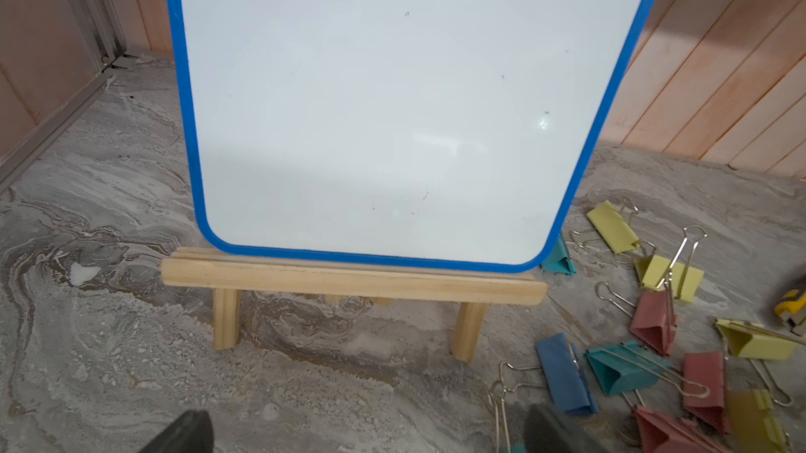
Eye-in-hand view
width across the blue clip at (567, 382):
2.6 centimetres
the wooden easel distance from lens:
17.6 centimetres
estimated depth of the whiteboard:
15.5 centimetres
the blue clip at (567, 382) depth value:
24.6 centimetres
